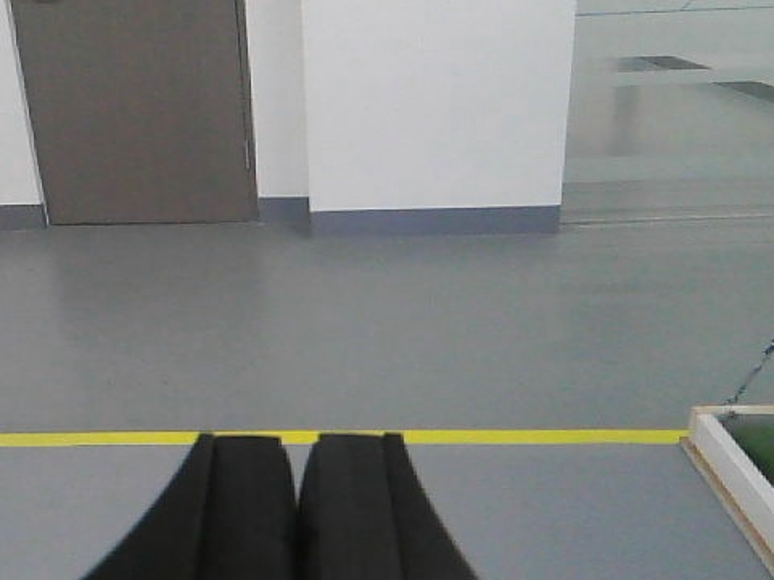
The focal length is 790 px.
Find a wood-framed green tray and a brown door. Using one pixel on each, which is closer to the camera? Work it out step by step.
Wood-framed green tray: pixel (773, 482), depth: about 149.0 cm
Brown door: pixel (127, 79), depth: about 319.6 cm
Depths: 149.0 < 319.6
Closer: wood-framed green tray
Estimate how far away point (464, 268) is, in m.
2.732
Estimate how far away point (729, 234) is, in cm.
290.1
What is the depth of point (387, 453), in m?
0.133
